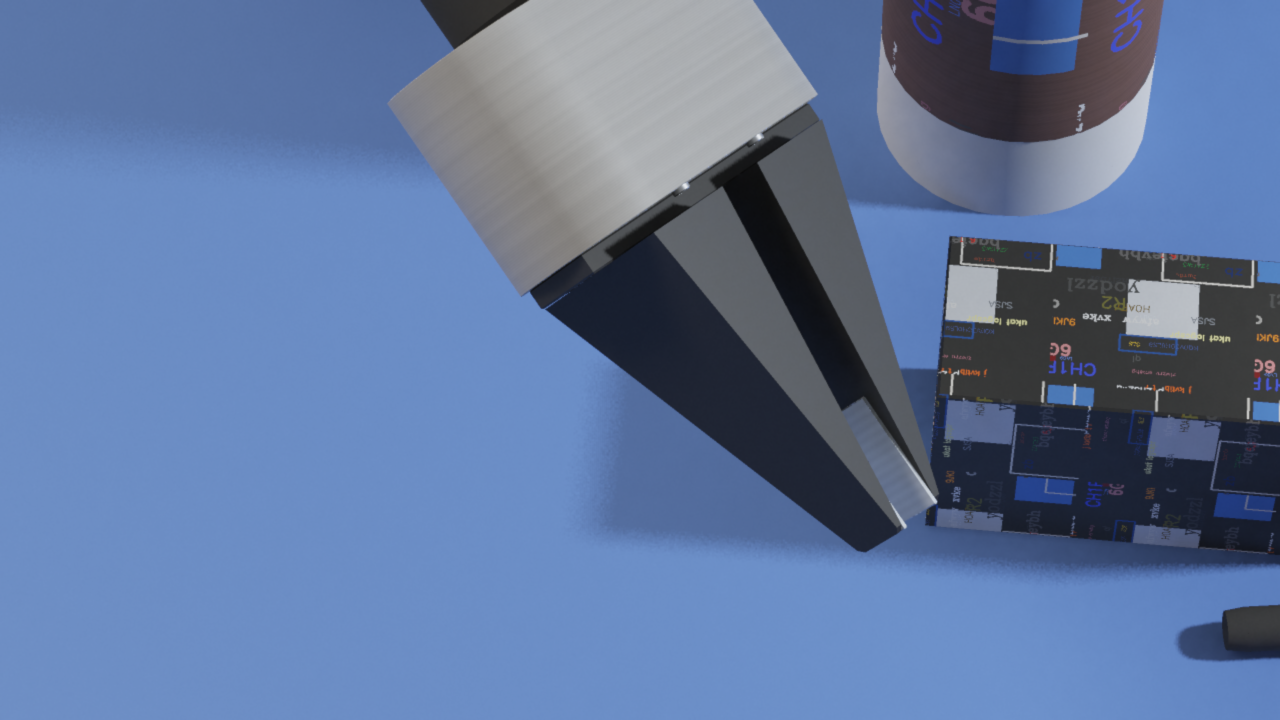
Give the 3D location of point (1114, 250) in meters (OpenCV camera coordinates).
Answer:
(0.143, -0.033, 1.383)

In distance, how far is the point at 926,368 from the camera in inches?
57.00

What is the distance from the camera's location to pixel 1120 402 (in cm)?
135.3

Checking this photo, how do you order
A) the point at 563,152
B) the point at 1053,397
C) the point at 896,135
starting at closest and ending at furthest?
the point at 563,152, the point at 1053,397, the point at 896,135

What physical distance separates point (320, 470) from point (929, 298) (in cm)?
20.2

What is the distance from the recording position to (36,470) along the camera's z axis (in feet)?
4.685

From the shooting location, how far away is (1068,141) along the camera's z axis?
145.1cm

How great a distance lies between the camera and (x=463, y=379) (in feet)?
4.744

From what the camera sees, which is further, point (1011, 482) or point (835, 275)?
point (1011, 482)

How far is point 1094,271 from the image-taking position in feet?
4.524

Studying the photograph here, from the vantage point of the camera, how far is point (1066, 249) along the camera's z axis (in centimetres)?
138.3

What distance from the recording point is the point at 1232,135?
149.8 cm

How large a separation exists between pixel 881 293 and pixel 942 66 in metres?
0.080

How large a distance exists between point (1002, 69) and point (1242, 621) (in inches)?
7.29

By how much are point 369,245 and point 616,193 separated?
32.8 centimetres

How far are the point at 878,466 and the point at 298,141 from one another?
1.152ft

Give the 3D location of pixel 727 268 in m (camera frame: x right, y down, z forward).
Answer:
(0.022, -0.023, 1.174)

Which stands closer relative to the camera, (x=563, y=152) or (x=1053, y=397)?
(x=563, y=152)

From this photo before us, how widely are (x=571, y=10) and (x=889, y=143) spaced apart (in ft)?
1.107

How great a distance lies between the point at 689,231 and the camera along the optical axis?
3.831 feet

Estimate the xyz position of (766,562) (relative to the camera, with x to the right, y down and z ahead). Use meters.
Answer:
(0.039, 0.062, 1.408)

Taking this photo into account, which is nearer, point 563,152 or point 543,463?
point 563,152

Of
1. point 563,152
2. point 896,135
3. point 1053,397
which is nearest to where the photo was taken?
point 563,152
